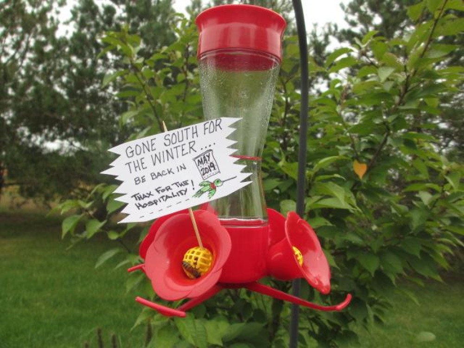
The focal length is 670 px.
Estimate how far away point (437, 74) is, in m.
0.544
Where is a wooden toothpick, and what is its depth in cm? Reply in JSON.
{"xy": [191, 213], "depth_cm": 36.3}
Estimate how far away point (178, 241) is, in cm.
38.4
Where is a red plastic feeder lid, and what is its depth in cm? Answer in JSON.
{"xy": [240, 29], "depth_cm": 37.5}
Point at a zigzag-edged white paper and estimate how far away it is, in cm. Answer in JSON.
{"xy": [177, 170], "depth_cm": 36.6}
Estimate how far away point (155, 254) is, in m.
0.371
